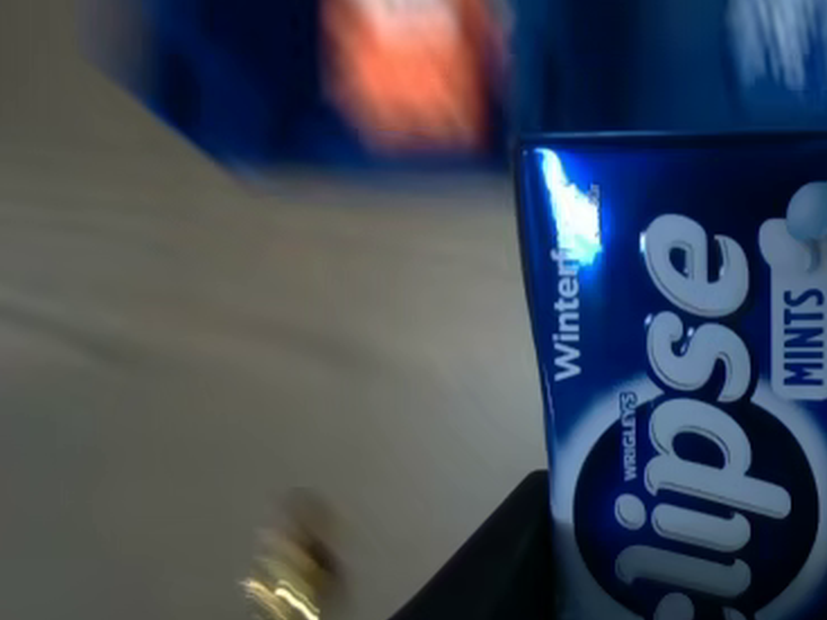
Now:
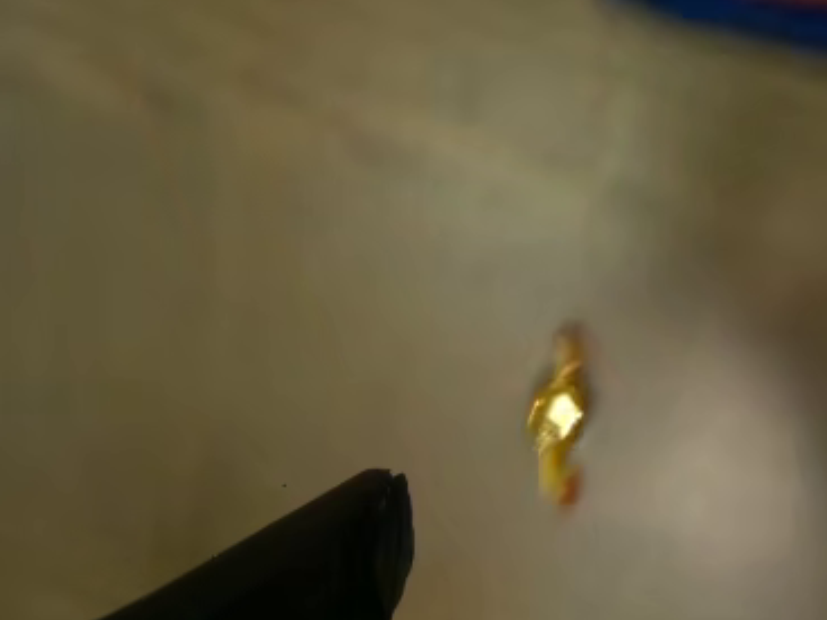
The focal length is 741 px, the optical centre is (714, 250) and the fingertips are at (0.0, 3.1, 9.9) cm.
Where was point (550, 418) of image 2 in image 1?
[271, 608]
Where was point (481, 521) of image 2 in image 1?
out of view
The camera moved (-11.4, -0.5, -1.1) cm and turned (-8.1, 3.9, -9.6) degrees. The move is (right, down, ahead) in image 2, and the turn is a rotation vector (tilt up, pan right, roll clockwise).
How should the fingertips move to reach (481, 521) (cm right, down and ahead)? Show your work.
Match in image 1: out of view, so can't triangulate
Depth ≈ 25.9 cm
Right of the camera = (x - centre x) · depth / focal length = (481 - 714) · 25.9 / 741 = -8.1 cm
Down from the camera = (y - centre y) · depth / focal length = (521 - 250) · 25.9 / 741 = 9.5 cm
From the fingertips = (right, down, depth) - fingertips = (-8.1, 9.5, 25.9) - (0.0, 3.1, 9.9) = (-8.1, 6.4, 16.0) cm
Between the fingers? no
